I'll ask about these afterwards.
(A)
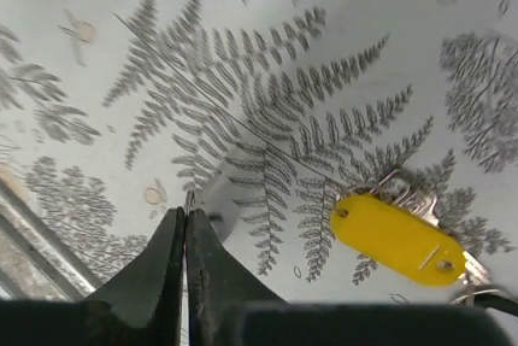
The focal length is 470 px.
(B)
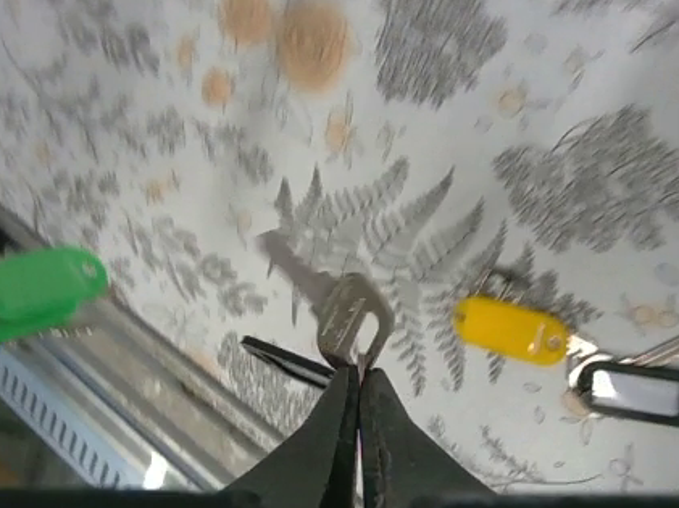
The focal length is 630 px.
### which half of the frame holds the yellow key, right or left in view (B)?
right

